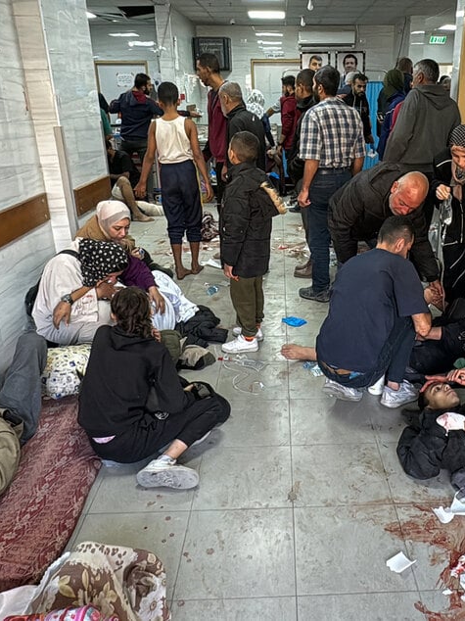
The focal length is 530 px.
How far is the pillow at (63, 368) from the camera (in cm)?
293.4
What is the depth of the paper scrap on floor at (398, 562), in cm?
198.6
